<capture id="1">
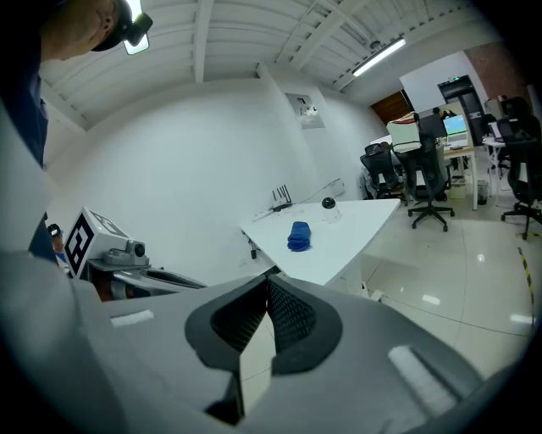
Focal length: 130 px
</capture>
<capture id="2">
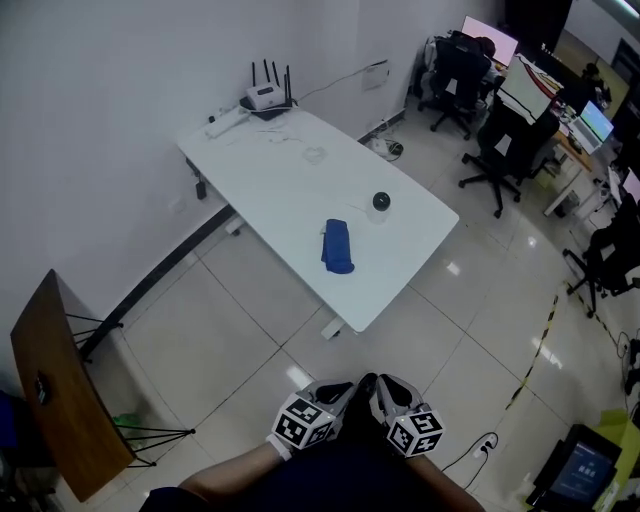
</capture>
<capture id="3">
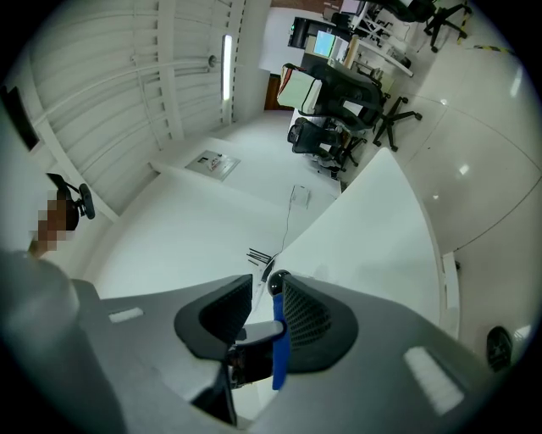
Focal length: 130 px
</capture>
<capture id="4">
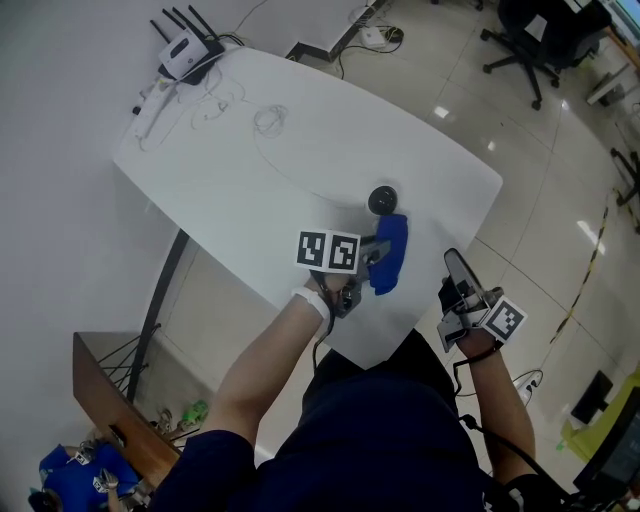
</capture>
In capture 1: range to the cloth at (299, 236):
446 millimetres
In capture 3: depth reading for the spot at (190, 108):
1694 millimetres
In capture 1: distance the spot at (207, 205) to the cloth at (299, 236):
1090 millimetres
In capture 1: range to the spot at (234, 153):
1333 millimetres
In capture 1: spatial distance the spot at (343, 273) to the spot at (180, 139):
1679 millimetres
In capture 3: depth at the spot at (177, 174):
1450 millimetres
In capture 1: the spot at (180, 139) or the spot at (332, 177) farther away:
the spot at (332, 177)
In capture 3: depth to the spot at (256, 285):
1071 millimetres
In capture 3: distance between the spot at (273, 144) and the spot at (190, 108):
1719 millimetres
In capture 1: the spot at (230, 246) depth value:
1326 millimetres
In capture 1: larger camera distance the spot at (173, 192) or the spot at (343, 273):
the spot at (173, 192)
